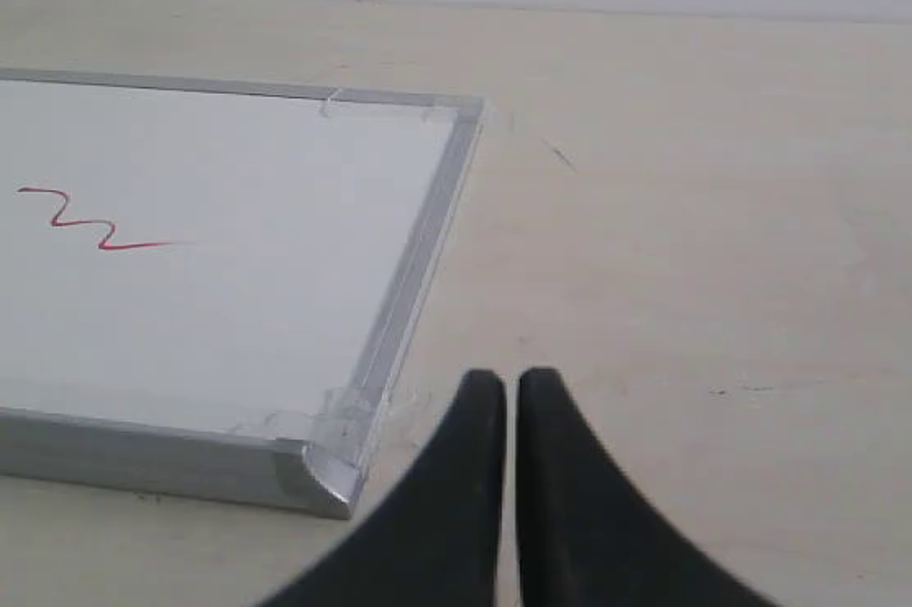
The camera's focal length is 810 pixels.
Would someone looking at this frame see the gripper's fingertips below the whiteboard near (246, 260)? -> yes
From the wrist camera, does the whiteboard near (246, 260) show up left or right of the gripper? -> left
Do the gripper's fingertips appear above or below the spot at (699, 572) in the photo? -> above
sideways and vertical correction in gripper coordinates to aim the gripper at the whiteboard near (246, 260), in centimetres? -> left 13.5 / down 9.5
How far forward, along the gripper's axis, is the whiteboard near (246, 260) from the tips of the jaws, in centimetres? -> 27.4
